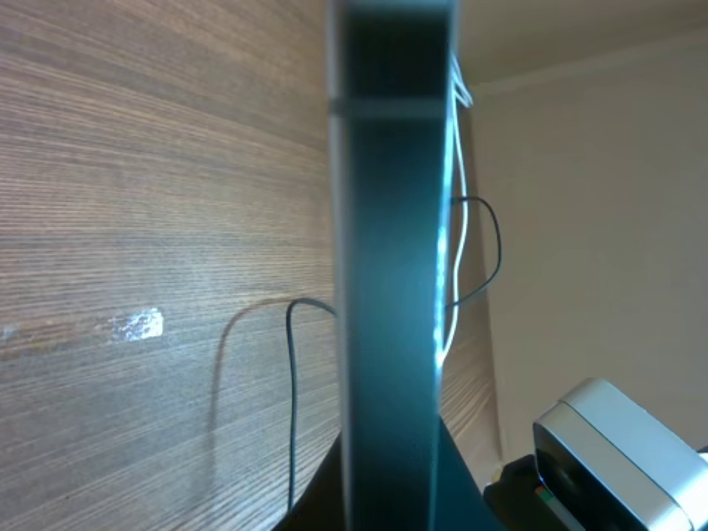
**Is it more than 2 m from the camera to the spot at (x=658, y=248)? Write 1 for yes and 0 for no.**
0

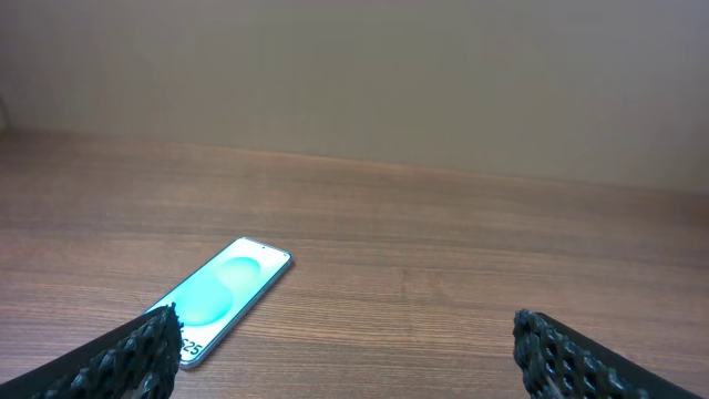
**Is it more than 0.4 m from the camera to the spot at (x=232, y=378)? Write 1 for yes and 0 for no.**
0

